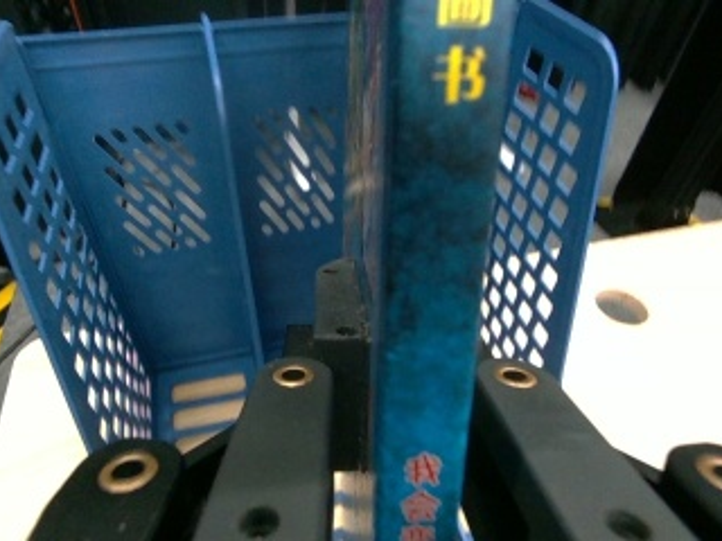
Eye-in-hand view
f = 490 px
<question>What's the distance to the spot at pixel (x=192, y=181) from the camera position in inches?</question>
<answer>The camera sees the spot at pixel (x=192, y=181) at a depth of 11.0 in.</answer>
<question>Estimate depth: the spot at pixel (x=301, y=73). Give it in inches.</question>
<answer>Seen from the camera, the spot at pixel (x=301, y=73) lies at a depth of 10.1 in.</answer>
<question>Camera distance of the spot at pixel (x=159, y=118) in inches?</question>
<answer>The spot at pixel (x=159, y=118) appears at a camera distance of 9.8 in.</answer>
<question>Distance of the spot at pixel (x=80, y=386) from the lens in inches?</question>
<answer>The spot at pixel (x=80, y=386) has a depth from the camera of 8.4 in.</answer>
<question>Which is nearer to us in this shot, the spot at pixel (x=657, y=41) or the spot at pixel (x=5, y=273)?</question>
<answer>Between the spot at pixel (x=657, y=41) and the spot at pixel (x=5, y=273), the one closer to the camera is the spot at pixel (x=5, y=273).</answer>
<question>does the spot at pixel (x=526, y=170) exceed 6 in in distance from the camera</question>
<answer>Yes.</answer>
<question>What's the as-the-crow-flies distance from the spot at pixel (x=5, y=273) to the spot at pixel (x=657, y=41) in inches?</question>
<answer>In the real scene, the spot at pixel (x=5, y=273) and the spot at pixel (x=657, y=41) are separated by 104.0 in, point to point.</answer>
